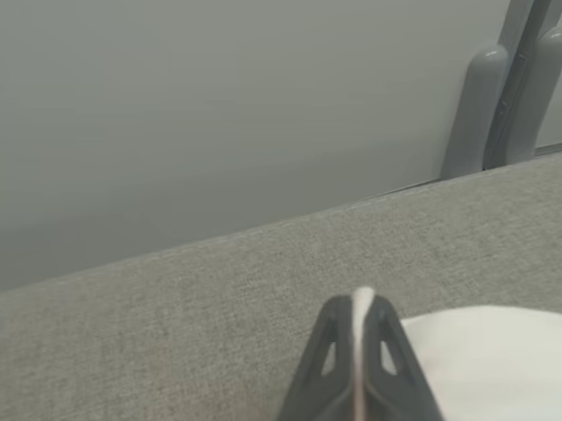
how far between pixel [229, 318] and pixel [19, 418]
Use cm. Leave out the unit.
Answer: 6.0
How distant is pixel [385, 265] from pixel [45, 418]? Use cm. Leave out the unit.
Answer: 10.4
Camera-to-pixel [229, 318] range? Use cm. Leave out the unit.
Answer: 15.0
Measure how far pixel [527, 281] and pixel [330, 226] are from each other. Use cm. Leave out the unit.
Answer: 6.7
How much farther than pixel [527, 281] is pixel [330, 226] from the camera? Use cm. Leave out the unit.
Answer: 2.7
